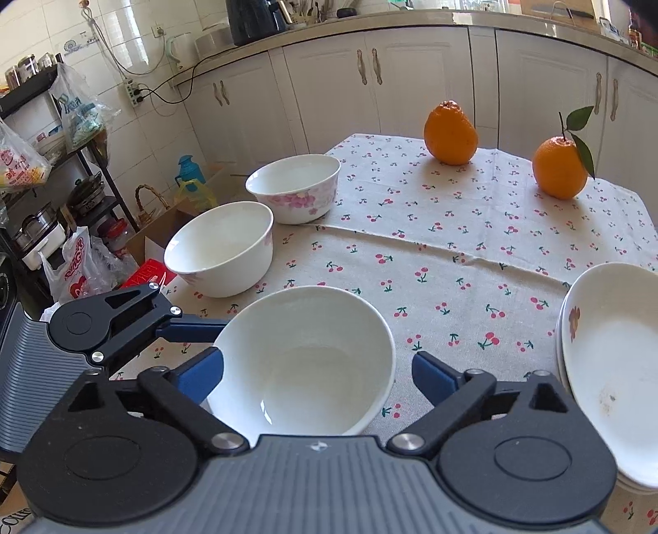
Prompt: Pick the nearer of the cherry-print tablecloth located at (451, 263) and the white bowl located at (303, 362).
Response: white bowl

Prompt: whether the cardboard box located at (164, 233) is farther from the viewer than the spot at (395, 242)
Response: Yes

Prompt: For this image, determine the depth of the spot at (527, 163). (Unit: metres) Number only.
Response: 0.373

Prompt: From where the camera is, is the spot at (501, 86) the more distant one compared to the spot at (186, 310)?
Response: Yes

